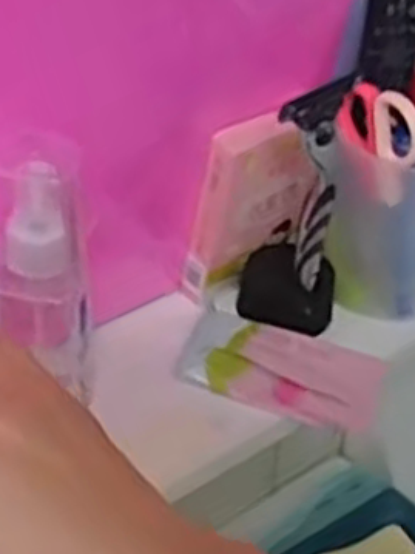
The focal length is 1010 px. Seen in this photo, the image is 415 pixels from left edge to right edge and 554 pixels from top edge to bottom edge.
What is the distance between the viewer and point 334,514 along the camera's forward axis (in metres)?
0.681

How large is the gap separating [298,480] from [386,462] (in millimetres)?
70

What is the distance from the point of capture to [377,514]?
754 millimetres

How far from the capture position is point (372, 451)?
0.760 m

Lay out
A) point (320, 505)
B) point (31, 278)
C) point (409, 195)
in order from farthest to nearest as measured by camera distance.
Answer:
1. point (320, 505)
2. point (409, 195)
3. point (31, 278)

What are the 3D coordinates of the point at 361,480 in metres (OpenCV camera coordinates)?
(0.109, 0.144, 0.707)

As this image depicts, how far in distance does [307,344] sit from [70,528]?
0.217 metres

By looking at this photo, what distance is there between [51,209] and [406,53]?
8.44 inches

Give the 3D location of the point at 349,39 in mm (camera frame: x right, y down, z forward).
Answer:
(67, -111, 476)

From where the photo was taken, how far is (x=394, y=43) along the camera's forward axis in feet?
1.595

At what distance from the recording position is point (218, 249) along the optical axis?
0.488 metres

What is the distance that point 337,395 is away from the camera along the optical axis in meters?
0.466

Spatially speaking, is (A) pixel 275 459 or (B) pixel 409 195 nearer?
(B) pixel 409 195

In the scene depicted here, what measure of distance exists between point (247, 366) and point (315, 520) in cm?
25.6

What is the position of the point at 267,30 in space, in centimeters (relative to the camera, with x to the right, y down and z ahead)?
(2.8, -11.2, 46.4)

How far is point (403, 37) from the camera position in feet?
1.598

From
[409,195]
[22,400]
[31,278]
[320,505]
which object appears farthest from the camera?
[320,505]

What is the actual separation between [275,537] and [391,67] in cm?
33.8

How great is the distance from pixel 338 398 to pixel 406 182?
0.343 feet

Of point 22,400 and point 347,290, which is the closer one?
point 22,400

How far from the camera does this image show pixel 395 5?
478 millimetres

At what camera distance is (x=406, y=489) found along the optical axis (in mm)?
741

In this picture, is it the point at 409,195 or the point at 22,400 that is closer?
the point at 22,400
